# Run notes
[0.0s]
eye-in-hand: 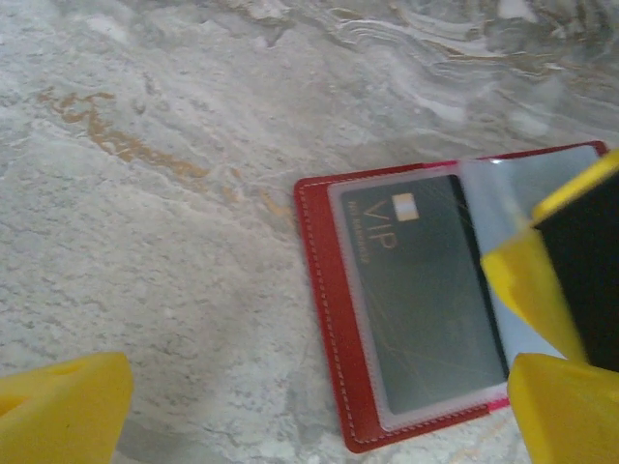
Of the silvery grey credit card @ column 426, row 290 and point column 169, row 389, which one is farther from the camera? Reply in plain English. The silvery grey credit card @ column 426, row 290, it's more distant.
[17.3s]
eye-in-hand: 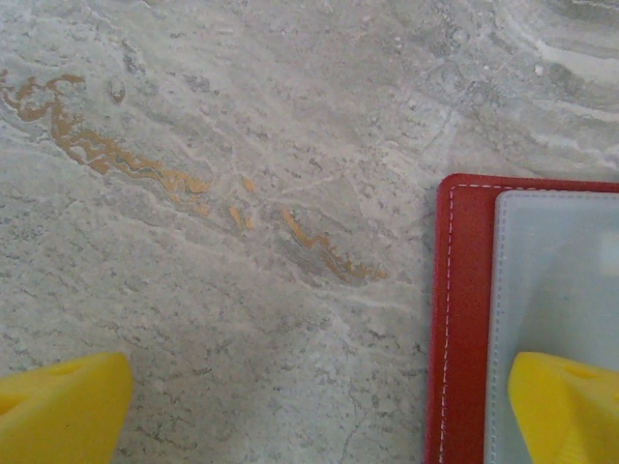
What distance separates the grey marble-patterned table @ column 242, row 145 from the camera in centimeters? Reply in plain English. Depth: 10.7cm.
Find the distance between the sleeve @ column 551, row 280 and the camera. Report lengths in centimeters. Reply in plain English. Depth: 9.8cm.
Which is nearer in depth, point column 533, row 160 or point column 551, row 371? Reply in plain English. That would be point column 551, row 371.
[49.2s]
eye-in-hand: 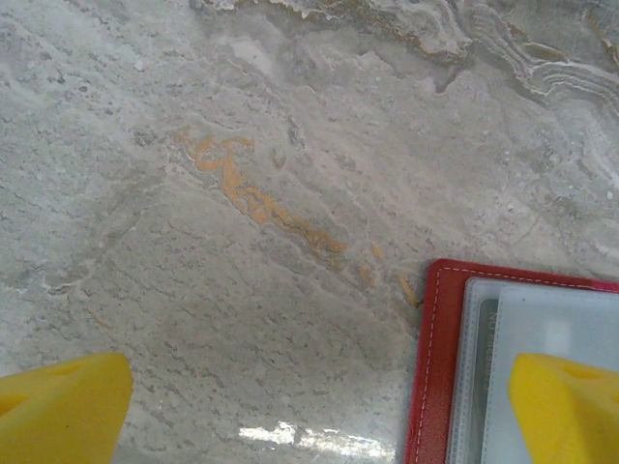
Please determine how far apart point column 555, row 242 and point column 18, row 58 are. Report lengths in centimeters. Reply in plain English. Straight line: 20.3cm.
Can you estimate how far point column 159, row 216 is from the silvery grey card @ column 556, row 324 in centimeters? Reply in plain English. Best guess: 14.5cm.
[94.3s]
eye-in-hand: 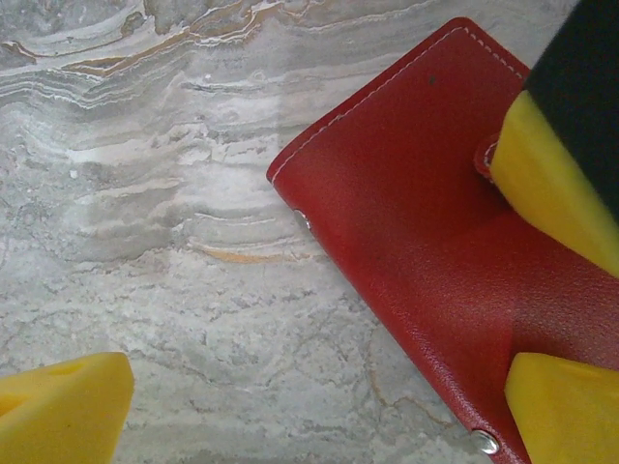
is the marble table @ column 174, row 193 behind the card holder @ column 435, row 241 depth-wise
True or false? true
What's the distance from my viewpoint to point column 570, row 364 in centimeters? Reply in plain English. It's roughly 8.0cm from the lens.
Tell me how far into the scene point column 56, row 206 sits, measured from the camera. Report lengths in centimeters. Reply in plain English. Roughly 11.8cm.
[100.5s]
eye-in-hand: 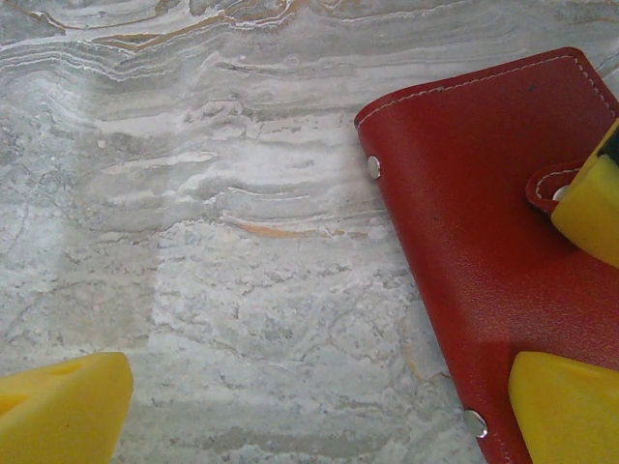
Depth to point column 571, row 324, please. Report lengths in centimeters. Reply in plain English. Its depth is about 9.3cm.
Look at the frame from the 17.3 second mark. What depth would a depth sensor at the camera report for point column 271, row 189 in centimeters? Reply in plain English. 10.6cm or so.
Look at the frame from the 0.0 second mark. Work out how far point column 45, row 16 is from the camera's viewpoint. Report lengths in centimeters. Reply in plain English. Close to 15.4cm.
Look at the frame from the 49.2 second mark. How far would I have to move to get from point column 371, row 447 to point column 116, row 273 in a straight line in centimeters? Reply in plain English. It's about 10.7cm.
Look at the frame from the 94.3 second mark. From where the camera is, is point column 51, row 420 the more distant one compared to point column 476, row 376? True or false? false
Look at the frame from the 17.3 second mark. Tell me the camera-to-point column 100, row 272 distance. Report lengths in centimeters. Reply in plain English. Its depth is about 10.5cm.
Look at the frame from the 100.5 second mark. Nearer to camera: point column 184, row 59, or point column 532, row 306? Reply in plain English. That would be point column 532, row 306.
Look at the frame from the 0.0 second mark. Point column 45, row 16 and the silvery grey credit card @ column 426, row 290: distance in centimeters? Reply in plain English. Roughly 19.2cm in a straight line.
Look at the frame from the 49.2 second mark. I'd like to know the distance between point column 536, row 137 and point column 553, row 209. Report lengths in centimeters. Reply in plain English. My estimate is 2.7cm.
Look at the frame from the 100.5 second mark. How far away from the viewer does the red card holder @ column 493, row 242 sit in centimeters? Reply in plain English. 9.7cm from the camera.
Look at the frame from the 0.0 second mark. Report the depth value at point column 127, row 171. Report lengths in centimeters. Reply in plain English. It's about 14.7cm away.
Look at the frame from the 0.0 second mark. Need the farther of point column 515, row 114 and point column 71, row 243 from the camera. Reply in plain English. I'd go with point column 515, row 114.
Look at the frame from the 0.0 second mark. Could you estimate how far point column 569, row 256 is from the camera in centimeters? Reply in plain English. 8.3cm from the camera.
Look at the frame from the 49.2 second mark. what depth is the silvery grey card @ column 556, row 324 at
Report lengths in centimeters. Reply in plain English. I'd estimate 13.3cm.
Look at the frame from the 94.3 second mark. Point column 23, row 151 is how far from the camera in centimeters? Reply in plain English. 12.3cm from the camera.
